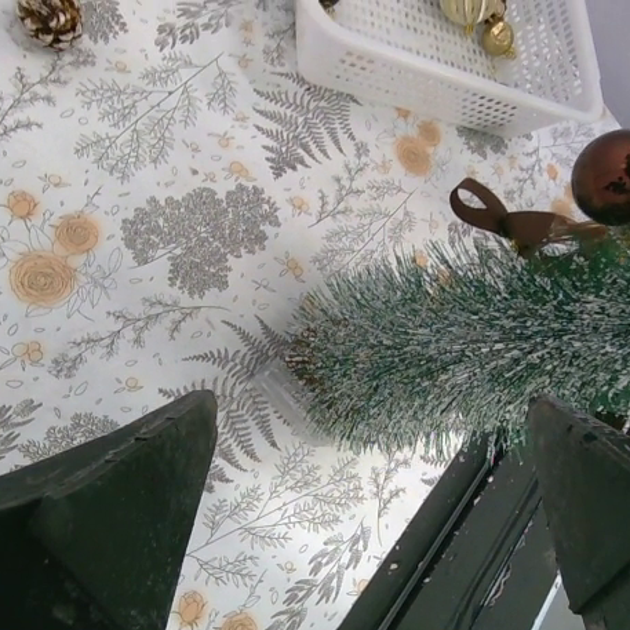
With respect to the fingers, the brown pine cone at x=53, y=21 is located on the left.
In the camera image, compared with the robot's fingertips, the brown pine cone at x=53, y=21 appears higher.
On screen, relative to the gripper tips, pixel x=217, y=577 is lower.
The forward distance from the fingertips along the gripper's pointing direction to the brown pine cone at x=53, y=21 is 33.4 cm.
